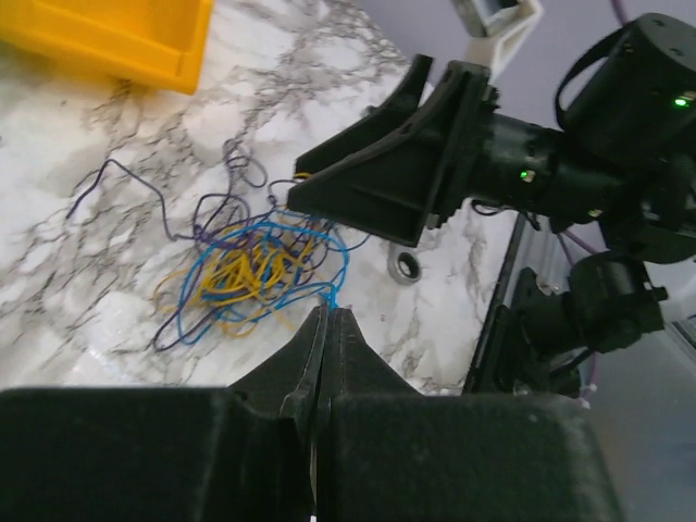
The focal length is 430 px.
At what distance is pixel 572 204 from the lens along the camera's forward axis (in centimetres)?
25.0

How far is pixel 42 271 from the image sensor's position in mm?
248

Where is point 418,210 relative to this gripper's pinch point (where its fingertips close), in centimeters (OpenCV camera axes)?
(4.5, -5.1, 9.6)

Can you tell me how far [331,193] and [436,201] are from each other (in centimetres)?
6.3

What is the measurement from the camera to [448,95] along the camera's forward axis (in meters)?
0.212

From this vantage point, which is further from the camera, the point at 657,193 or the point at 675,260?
the point at 675,260

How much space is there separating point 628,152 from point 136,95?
34.6cm

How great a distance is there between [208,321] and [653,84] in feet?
0.932

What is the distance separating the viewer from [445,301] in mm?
447

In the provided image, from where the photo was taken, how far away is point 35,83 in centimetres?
29.4

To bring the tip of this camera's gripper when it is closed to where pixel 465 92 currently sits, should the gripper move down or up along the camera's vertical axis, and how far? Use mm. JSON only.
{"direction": "up", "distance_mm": 104}

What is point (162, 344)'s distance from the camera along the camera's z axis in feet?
0.884

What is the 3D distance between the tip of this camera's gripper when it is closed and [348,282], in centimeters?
23.3

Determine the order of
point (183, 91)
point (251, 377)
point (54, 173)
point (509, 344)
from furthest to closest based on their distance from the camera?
1. point (509, 344)
2. point (183, 91)
3. point (54, 173)
4. point (251, 377)

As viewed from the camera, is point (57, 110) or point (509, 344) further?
point (509, 344)

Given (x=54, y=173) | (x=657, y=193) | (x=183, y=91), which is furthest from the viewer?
(x=183, y=91)

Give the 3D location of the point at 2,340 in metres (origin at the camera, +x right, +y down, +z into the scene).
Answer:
(-0.185, 0.040, 0.224)

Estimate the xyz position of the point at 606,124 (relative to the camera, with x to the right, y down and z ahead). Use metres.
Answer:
(0.129, -0.072, 0.213)

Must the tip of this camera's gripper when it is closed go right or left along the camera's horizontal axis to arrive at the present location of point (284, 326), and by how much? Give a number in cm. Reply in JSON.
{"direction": "left", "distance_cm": 4.4}

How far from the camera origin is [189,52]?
1.016 feet

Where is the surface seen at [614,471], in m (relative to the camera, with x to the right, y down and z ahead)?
(0.306, 0.238, 0.488)

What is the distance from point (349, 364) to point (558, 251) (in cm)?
64.4

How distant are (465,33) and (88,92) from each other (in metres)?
0.516

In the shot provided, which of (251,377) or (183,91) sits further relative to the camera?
(183,91)

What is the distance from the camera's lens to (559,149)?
23.9 cm

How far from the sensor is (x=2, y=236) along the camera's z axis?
0.244 m

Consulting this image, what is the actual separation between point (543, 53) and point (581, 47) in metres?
0.047
